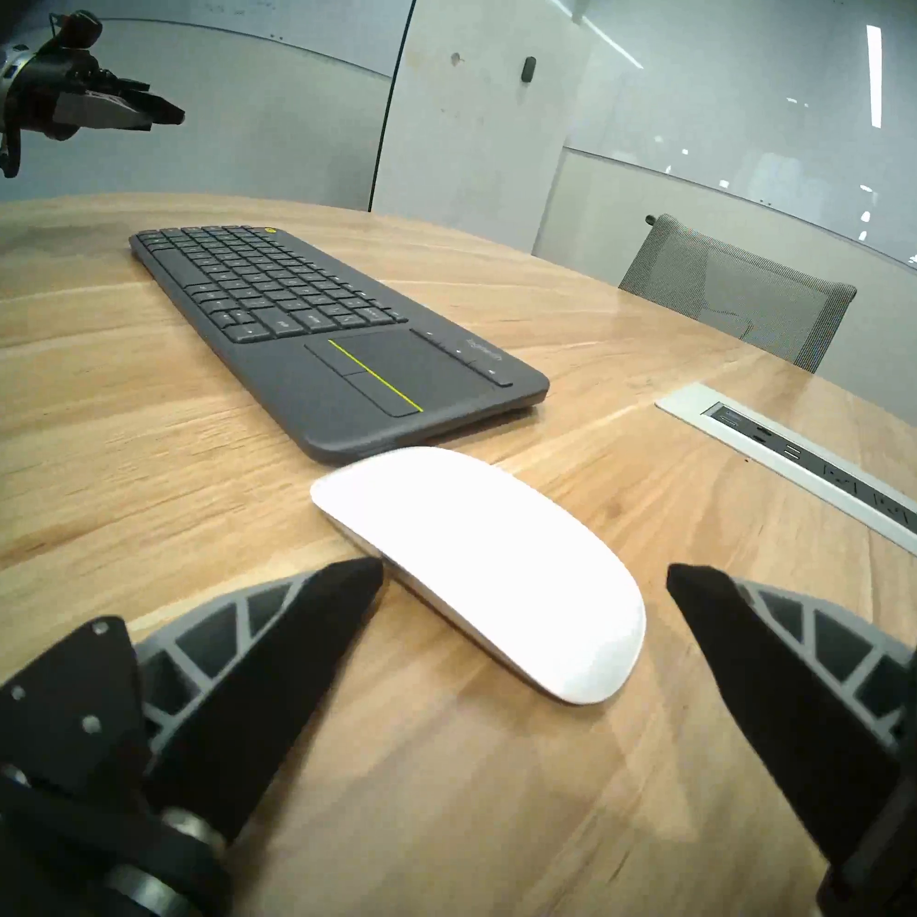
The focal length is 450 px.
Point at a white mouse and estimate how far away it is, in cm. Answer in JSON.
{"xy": [499, 559], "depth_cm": 12.0}
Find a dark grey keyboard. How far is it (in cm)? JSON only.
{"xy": [261, 291], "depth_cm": 25.2}
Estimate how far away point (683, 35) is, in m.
2.152
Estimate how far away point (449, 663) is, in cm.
11.0
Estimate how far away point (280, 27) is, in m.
1.394
